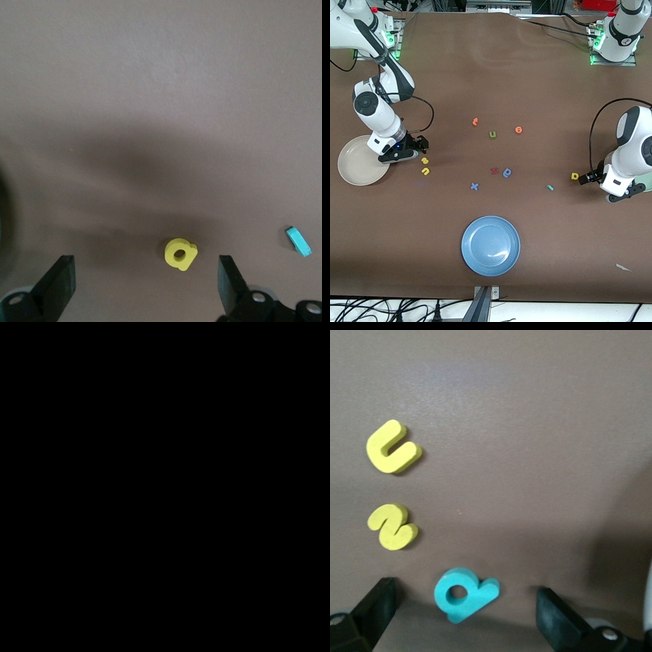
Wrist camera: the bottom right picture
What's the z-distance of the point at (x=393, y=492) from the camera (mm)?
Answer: 143 millimetres
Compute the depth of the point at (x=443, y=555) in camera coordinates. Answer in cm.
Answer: 14.2 centimetres
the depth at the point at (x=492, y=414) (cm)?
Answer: 13.6 centimetres
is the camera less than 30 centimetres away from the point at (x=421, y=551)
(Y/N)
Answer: Y
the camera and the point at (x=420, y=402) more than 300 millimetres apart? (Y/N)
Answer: N
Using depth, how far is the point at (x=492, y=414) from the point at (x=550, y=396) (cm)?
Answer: 3.1 centimetres
